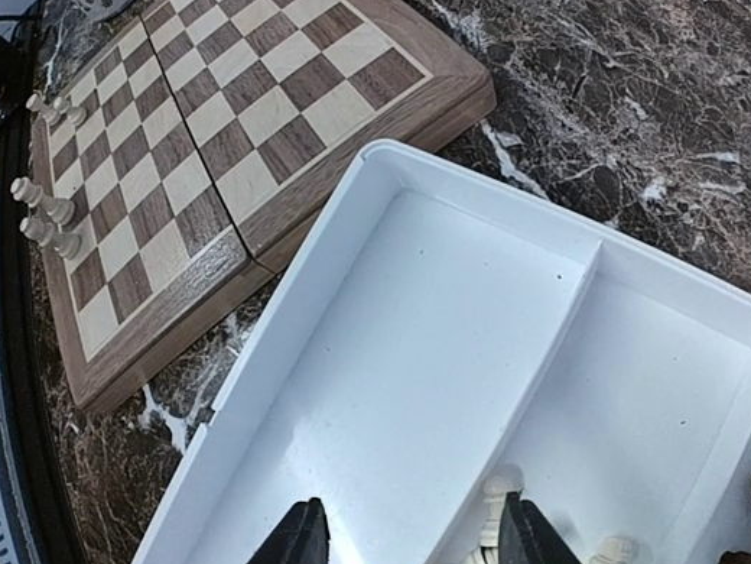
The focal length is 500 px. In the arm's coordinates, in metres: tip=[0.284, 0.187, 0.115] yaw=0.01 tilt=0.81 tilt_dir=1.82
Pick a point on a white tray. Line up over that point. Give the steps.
White tray: pixel (455, 329)
Spot straight below the gripper: (466, 488)
Gap right in the image ≈ -0.007 m
Gap up in the image ≈ 0.064 m
Image right, in the arm's axes = (cos(yaw), sin(yaw)) = (cos(0.01), sin(0.01)) = (1.000, 0.010)
Image up, in the arm's axes = (-sin(yaw), cos(yaw)) = (-0.010, 1.000)
Move = gap right × image right + gap up × image up = -0.007 × (1.000, 0.010) + 0.064 × (-0.010, 1.000) = (-0.008, 0.064) m
New position = tip + move = (0.284, 0.187) + (-0.008, 0.064) = (0.276, 0.251) m
Distance to move = √((-0.008)² + 0.064²) = 0.064 m
Lined up already (within 0.02 m)? 0.064 ≥ 0.02, so no
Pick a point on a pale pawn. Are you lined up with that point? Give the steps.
Pale pawn: pixel (59, 210)
Spot straight below the gripper: (466, 488)
Gap right in the image ≈ -0.258 m
Gap up in the image ≈ 0.146 m
Image right, in the arm's axes = (cos(yaw), sin(yaw)) = (cos(0.01), sin(0.01)) = (1.000, 0.010)
Image up, in the arm's axes = (-sin(yaw), cos(yaw)) = (-0.010, 1.000)
Move = gap right × image right + gap up × image up = -0.258 × (1.000, 0.010) + 0.146 × (-0.010, 1.000) = (-0.259, 0.143) m
New position = tip + move = (0.284, 0.187) + (-0.259, 0.143) = (0.025, 0.330) m
Distance to move = √((-0.259)² + 0.143²) = 0.296 m
Lined up (within 0.02 m)? 0.296 ≥ 0.02, so no
